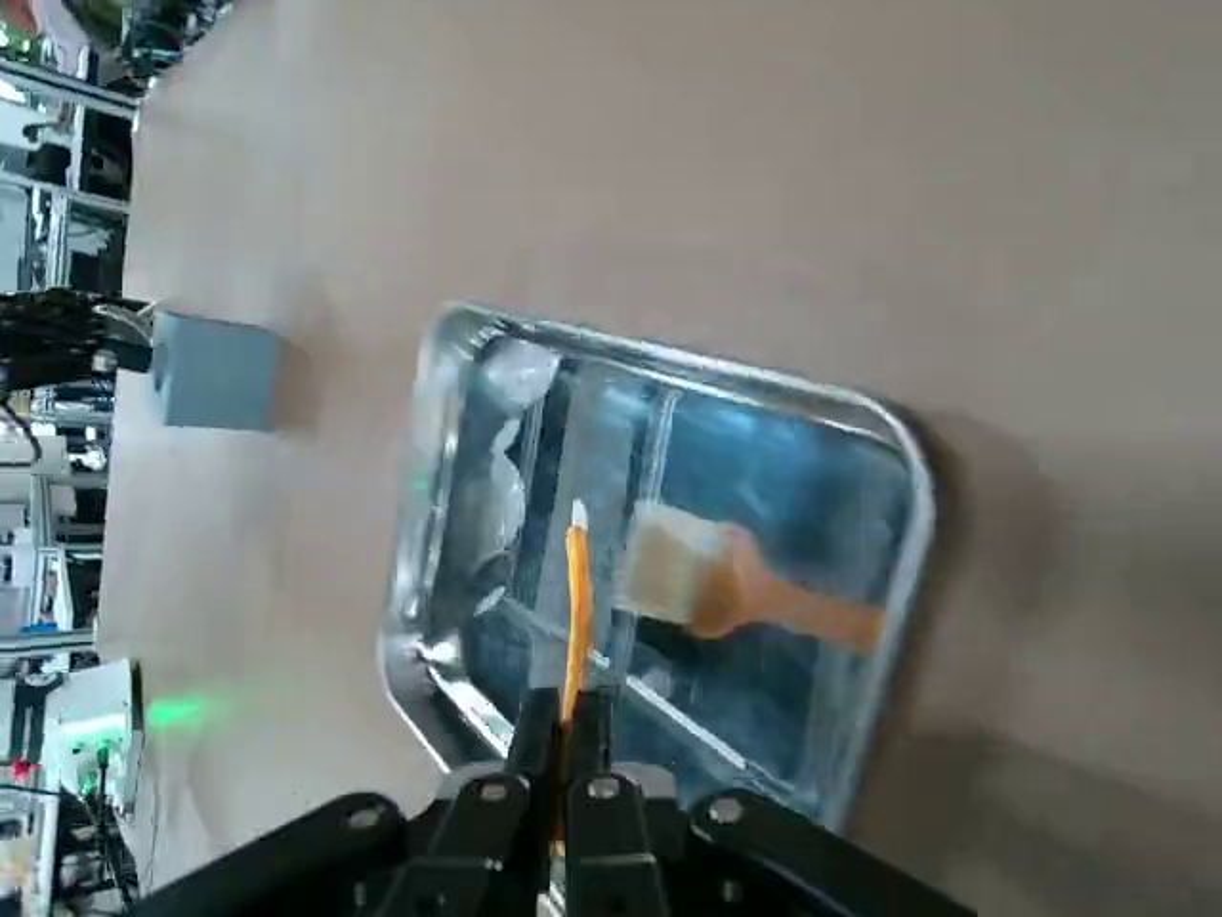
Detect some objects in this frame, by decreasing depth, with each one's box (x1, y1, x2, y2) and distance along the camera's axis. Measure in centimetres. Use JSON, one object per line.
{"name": "gray box", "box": [151, 311, 281, 432], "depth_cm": 61.4}
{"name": "metal tray", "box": [380, 304, 934, 829], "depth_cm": 33.6}
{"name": "wooden paint brush", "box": [617, 502, 884, 653], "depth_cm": 24.1}

